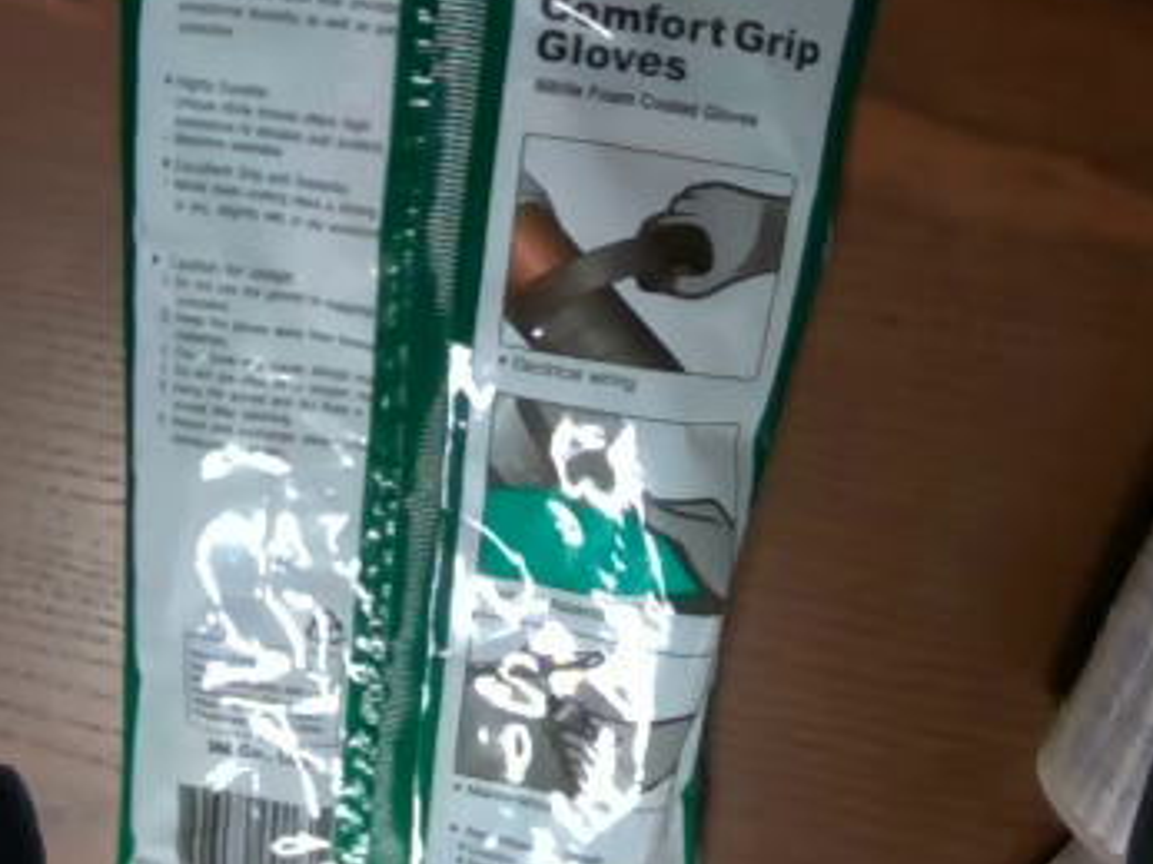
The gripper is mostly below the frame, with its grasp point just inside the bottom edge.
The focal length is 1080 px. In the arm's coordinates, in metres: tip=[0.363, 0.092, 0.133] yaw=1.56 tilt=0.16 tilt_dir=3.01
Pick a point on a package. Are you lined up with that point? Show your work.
Package: pixel (463, 436)
Spot straight below the gripper: (560, 482)
Gap right in the image ≈ -0.018 m
Gap up in the image ≈ 0.009 m
Image right, in the arm's axes = (cos(yaw), sin(yaw)) = (cos(1.56), sin(1.56)) = (0.011, 1.000)
Image up, in the arm's axes = (-sin(yaw), cos(yaw)) = (-1.000, 0.011)
Move = gap right × image right + gap up × image up = -0.018 × (0.011, 1.000) + 0.009 × (-1.000, 0.011) = (-0.009, -0.018) m
New position = tip + move = (0.363, 0.092) + (-0.009, -0.018) = (0.354, 0.074) m
Distance to move = √((-0.009)² + (-0.018)²) = 0.02012 m
Lined up (within 0.02 m)? 0.02012 ≥ 0.02, so no
